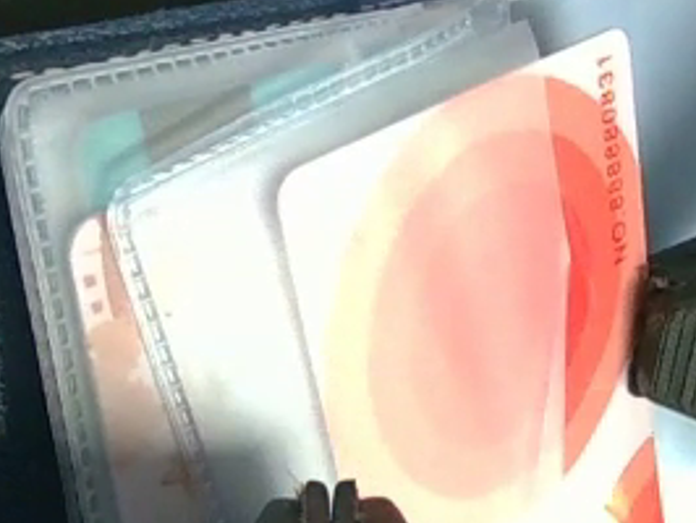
(1) Point [440, 1] is it farther from camera than point [19, 158]? Return a boolean.
Solution: true
(2) What depth does the camera see point [121, 273] at?
Solution: That's 8.4 cm.
(3) how far apart point [276, 495] and point [121, 273]
Solution: Approximately 2.8 cm.
(4) Camera distance of point [276, 495]?
Solution: About 9.8 cm.
(5) Depth estimate for point [414, 244], please.
Solution: Roughly 10.9 cm.
(6) depth from camera for point [278, 220]
Solution: The depth is 9.6 cm.
(7) Report the depth value at point [268, 69].
Solution: Roughly 9.5 cm.
